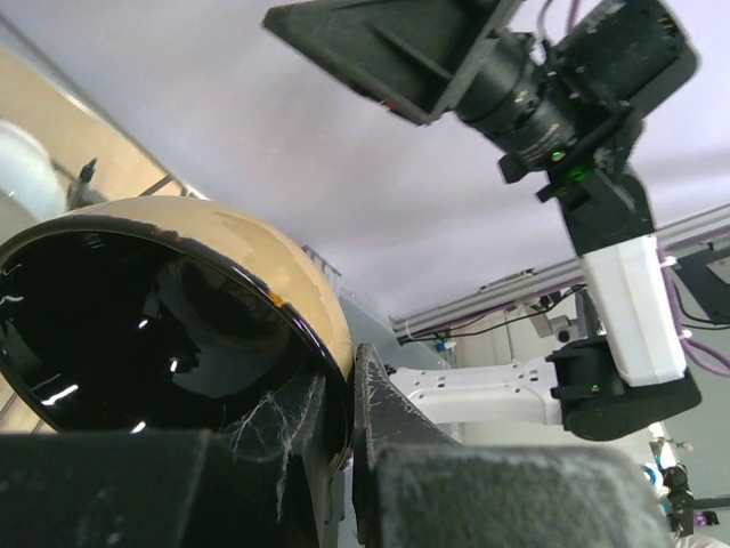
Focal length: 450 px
**From the viewpoint of this shot, is the spot at column 65, row 281 under 4 inches away?**
No.

**Tell me if the spot at column 118, row 193 is nearer to the camera than 30 inches.**
Yes.

**Let me know the depth of the spot at column 512, row 57. Roughly is fine. Use a full sentence.**
In this image, the depth of the spot at column 512, row 57 is roughly 10 inches.

**Which is more close to camera, the spot at column 288, row 125 or the spot at column 157, row 235? Use a full sentence.**
Between the spot at column 288, row 125 and the spot at column 157, row 235, the one that comes first in depth is the spot at column 157, row 235.

**Distance from camera to the spot at column 496, row 88: does it exceed 4.8 inches?**
Yes.

**What's the range from the camera to the spot at column 118, row 174? Roughly is fine. Use a full sentence.**
Relative to the camera, the spot at column 118, row 174 sits at a depth of 20 inches.

**Measure the spot at column 288, row 125 to the spot at column 118, row 193, straight line. Roughly is fine. Use a full sentence.**
The straight-line distance between the spot at column 288, row 125 and the spot at column 118, row 193 is 9 inches.

